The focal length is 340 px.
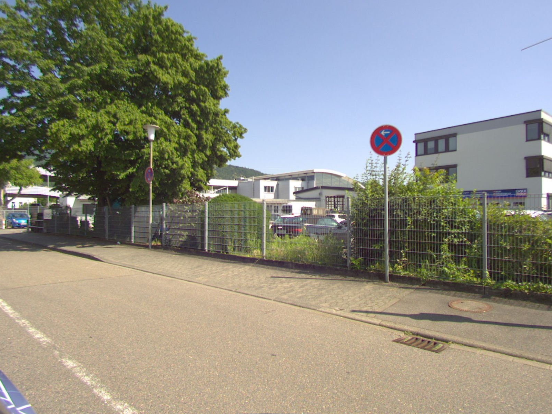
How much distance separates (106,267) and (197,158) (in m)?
7.53

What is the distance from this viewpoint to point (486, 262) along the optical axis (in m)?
6.67

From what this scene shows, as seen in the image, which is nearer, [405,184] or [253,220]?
[405,184]

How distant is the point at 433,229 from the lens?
6838mm

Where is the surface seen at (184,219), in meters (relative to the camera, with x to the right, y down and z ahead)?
(-3.25, 0.41, 12.10)

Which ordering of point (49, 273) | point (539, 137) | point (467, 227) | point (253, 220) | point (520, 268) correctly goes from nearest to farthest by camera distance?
point (520, 268), point (467, 227), point (49, 273), point (253, 220), point (539, 137)

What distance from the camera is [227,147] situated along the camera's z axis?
17.8m

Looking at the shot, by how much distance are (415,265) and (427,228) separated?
0.75 metres

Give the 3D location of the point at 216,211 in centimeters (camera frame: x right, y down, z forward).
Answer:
(-188, 14, 1090)

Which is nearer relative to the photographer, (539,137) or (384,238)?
(384,238)

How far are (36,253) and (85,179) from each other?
14.9 feet

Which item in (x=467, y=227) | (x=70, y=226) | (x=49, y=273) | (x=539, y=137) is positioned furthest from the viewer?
(x=539, y=137)

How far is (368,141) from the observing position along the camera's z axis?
21.9 feet

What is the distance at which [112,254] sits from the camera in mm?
12052

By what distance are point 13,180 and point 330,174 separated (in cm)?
5788

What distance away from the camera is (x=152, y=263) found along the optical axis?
10.1 metres

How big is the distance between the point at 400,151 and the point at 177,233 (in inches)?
321

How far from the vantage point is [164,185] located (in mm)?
14945

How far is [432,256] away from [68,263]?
10268mm

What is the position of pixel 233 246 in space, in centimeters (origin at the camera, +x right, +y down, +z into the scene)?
(-134, 119, 1061)

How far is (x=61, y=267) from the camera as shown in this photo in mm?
9602

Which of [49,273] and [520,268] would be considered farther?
[49,273]

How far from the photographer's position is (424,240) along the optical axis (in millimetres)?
6780
